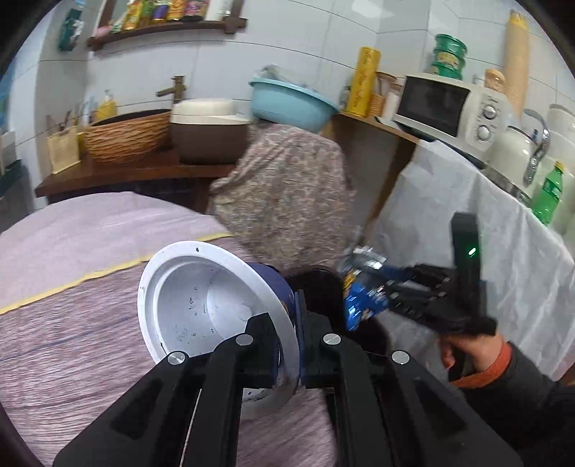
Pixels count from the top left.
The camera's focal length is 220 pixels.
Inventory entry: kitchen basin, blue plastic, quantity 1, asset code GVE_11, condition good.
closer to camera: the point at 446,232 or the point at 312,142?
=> The point at 446,232.
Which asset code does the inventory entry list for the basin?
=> The asset code listed is GVE_11.
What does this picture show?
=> A black gripper holds a round white object beside a table with a wood-grain surface, in a kitchen with a microwave, a wicker basket, a blue basin and another hand-held device.
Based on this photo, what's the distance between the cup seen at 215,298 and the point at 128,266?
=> 20.9 centimeters.
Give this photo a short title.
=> Gripper at Work in a Kitchen
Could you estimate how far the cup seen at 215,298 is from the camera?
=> 14.0 centimeters.
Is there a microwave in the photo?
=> Yes, there is a microwave on the right side.
